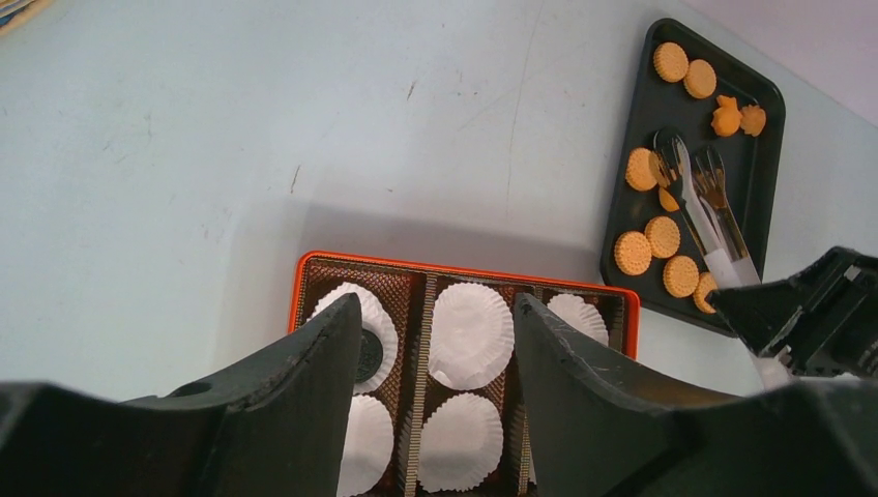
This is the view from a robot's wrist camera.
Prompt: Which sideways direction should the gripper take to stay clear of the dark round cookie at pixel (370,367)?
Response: Right

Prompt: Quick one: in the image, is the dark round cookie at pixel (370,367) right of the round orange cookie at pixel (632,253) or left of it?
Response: Left

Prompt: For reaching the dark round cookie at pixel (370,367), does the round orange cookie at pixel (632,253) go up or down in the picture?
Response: Down

